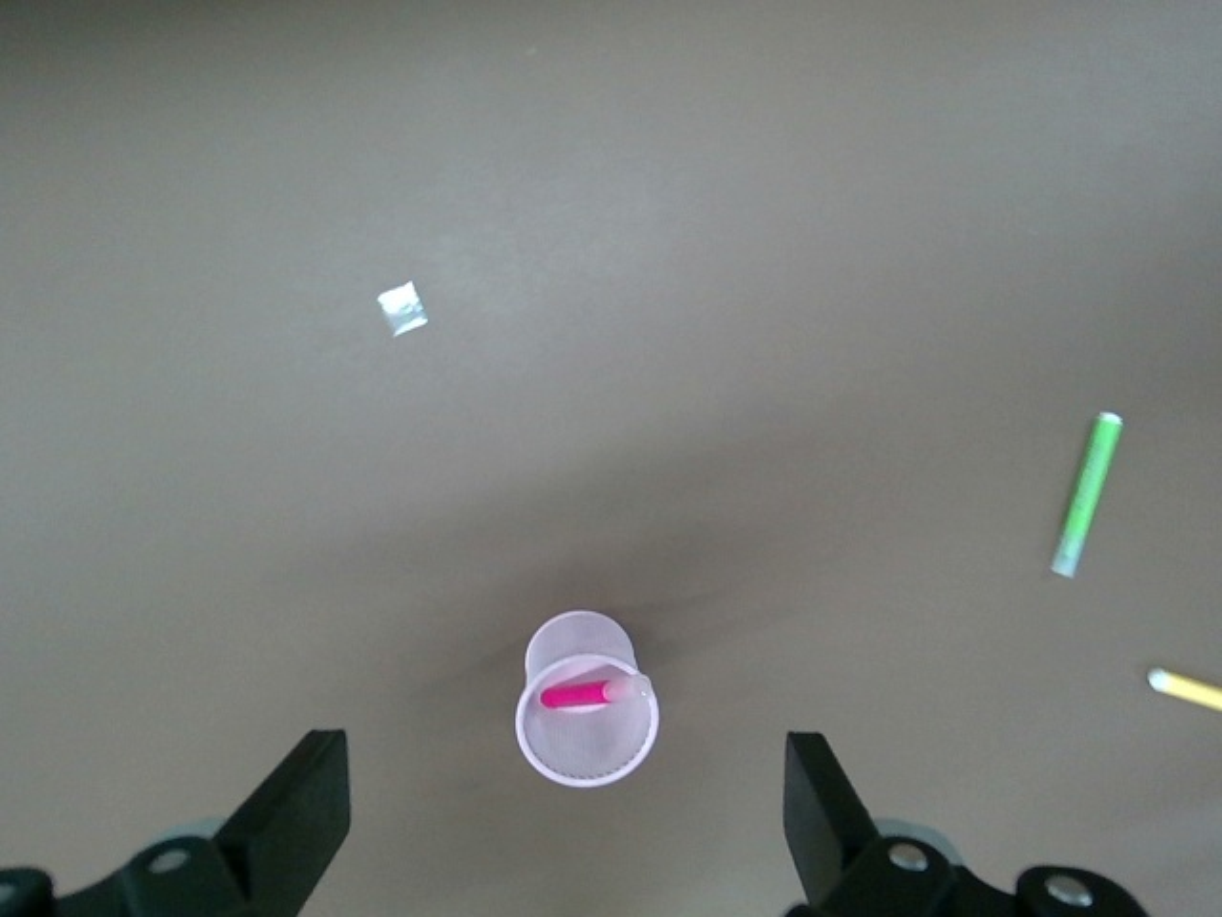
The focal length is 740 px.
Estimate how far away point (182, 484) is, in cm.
51.2
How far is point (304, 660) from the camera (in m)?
0.54
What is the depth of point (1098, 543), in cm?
58.6
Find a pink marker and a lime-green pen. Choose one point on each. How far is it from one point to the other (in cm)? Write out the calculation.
Pink marker: pixel (631, 686), depth ≈ 46.2 cm
Lime-green pen: pixel (1104, 434), depth ≈ 56.2 cm
Offset across the image ≈ 39.9 cm
Depth offset = 56.2 - 46.2 = 10.0 cm
Total distance = sqrt(offset across the image^2 + depth offset^2) = sqrt(39.9^2 + 10.0^2) = 41.1 cm
